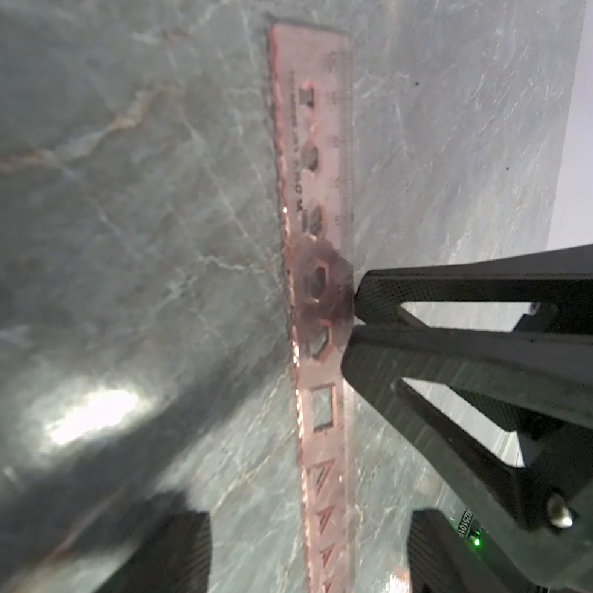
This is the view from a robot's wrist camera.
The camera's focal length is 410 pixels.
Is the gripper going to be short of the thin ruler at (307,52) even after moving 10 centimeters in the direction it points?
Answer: No
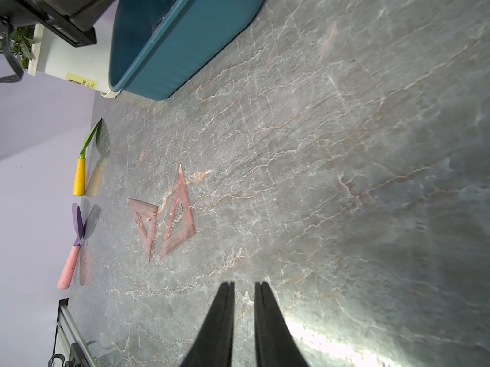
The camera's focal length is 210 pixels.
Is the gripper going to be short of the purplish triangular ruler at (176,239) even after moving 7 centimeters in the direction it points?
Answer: Yes
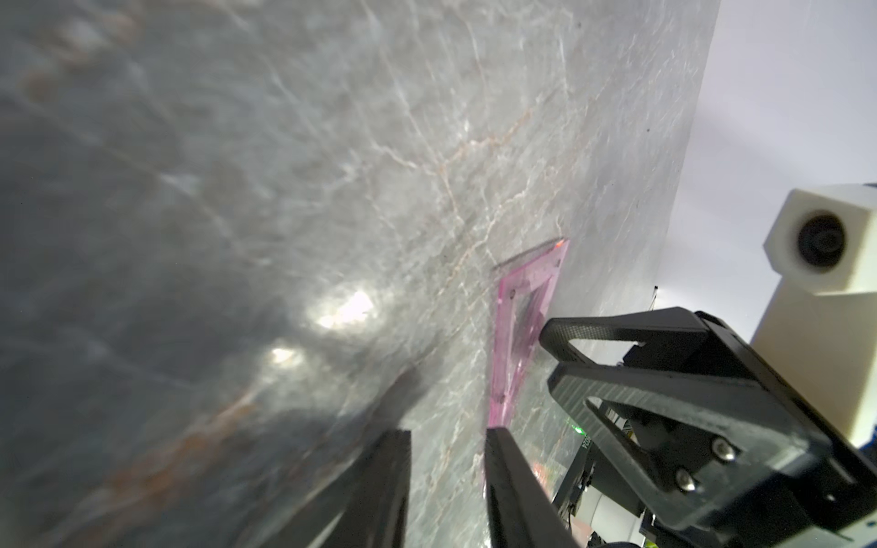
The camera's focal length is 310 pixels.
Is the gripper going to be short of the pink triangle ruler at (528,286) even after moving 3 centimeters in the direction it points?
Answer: Yes
